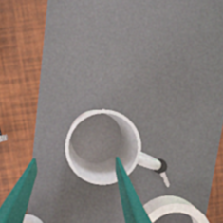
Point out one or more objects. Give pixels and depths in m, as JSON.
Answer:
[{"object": "mug", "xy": [104, 146], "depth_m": 0.273}, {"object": "key", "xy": [162, 171], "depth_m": 0.288}]

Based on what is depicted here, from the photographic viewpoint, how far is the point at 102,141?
27.3 cm

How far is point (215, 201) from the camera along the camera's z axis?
1.005ft

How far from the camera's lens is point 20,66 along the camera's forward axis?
10.20 inches

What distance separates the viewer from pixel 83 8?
0.897 feet

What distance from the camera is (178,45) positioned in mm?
295
